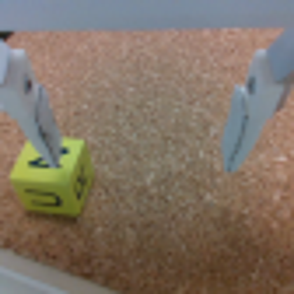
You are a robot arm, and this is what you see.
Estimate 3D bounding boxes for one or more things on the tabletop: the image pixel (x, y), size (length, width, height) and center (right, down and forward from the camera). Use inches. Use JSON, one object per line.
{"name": "yellow letter cube", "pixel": [64, 187], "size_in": [1.5, 1.4, 1.4], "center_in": [-2.2, 0.7, 9.0]}

